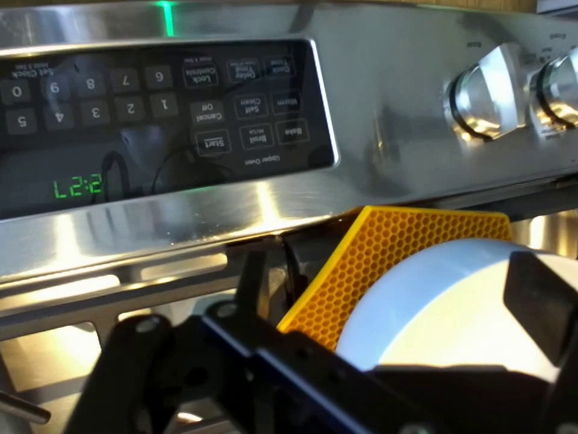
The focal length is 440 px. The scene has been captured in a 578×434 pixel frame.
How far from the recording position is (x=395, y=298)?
0.719ft

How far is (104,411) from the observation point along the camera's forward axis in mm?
82

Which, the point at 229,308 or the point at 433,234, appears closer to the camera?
the point at 229,308

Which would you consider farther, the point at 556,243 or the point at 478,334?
the point at 556,243

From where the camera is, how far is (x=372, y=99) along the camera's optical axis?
0.28m

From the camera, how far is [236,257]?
0.862ft

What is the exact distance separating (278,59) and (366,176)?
0.09 m

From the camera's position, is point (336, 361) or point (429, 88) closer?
point (336, 361)

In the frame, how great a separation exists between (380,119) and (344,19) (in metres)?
0.07

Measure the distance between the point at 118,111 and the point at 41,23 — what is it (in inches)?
2.39

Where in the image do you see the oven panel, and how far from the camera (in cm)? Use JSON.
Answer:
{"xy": [130, 135], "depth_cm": 25.6}

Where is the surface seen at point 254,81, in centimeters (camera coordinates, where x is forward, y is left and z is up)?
(27.0, 2.1, 8.2)

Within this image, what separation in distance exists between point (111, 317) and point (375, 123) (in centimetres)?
19.3

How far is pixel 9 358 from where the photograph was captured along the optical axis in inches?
12.21

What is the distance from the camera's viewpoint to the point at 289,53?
0.27 m

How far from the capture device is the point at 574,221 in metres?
0.34

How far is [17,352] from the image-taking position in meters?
0.31

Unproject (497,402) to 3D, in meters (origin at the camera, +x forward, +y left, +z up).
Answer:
(0.085, -0.041, -0.036)
